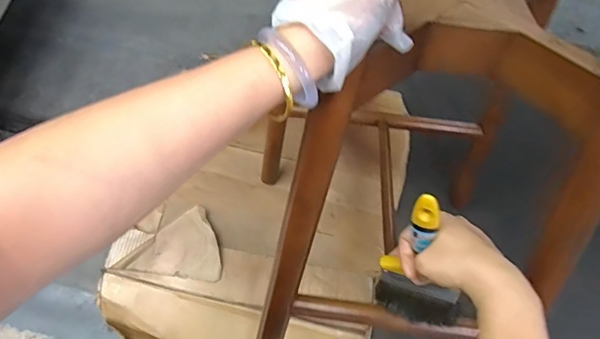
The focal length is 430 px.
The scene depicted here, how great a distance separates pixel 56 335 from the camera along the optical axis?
1263 mm

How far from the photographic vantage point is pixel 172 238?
0.976 metres

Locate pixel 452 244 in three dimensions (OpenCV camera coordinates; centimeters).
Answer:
(14.6, 7.2, 42.0)

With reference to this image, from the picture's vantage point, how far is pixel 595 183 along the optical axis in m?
0.419

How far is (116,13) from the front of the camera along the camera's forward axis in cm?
171.4

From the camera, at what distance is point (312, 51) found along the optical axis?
314mm

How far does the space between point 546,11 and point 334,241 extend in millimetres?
603

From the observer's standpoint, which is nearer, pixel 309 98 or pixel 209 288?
pixel 309 98

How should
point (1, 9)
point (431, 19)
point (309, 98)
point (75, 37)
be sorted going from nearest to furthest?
1. point (309, 98)
2. point (431, 19)
3. point (1, 9)
4. point (75, 37)

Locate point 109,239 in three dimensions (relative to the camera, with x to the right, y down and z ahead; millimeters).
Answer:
(-128, 47, 285)

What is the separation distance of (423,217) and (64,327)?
1.260 metres

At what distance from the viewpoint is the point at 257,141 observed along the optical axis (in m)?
1.084

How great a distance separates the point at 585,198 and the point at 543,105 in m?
0.099

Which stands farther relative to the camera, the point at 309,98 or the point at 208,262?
the point at 208,262

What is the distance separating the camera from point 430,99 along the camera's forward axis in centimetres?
110.5

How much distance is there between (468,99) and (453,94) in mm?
40

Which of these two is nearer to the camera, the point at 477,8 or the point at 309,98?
the point at 309,98

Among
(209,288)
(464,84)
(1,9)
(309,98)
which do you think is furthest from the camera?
(1,9)

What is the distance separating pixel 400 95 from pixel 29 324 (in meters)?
1.260

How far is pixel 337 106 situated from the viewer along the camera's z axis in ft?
1.266

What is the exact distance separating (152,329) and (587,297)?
44.94 inches

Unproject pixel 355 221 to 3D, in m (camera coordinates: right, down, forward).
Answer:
(0.127, 0.118, 0.993)

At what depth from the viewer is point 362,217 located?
3.240ft
